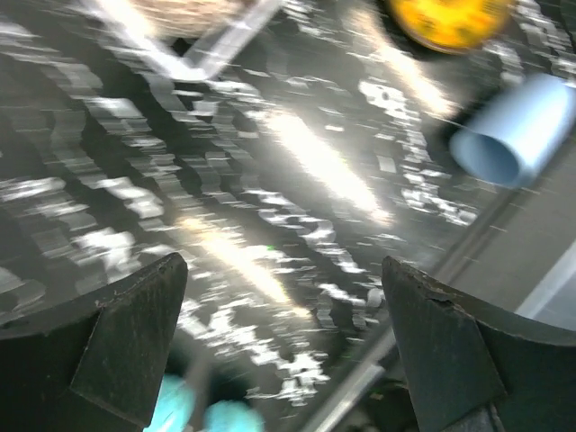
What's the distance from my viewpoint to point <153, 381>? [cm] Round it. 11 centimeters.
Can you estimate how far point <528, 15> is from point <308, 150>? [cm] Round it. 29 centimeters.
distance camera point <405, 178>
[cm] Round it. 40 centimeters.
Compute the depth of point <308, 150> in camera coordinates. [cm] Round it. 37 centimeters.
